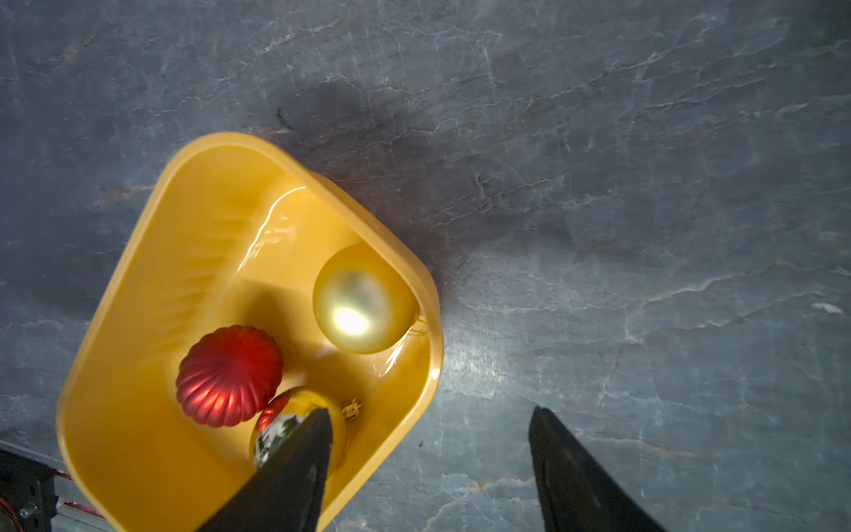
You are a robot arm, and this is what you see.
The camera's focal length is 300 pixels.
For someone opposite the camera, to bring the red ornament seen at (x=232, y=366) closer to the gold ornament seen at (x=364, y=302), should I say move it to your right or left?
left
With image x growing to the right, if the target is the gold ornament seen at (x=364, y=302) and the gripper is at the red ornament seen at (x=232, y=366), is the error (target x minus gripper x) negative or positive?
positive
